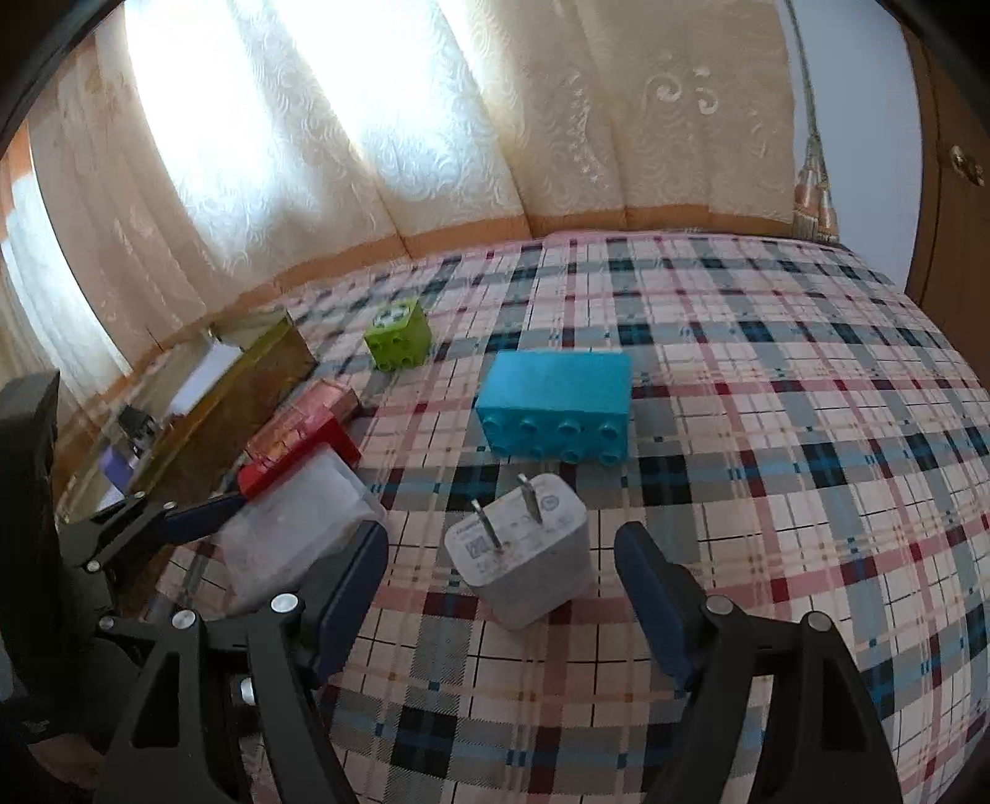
Input: In terms of actual size, which is smaller: the white plug charger or the teal brick at <557, 402>?
Output: the white plug charger
Input: To get to the green brick at <399, 334> in this view, which way must the teal brick at <557, 402> slide, left or right?
Output: left
Input: Using the wrist camera's axes, express the position of the white plug charger at <526, 557> relative to the green brick at <399, 334> as left/right, up/down and forward/back distances.
Output: right: 7.0 cm, down: 9.1 cm, back: 13.4 cm
Input: Moving the white plug charger toward the teal brick at <557, 402>: up or down, as seen in the picture?
Output: up
Input: Does sliding the white plug charger across to the teal brick at <557, 402> bring it closer to the camera or take it farther from the camera?
Output: farther
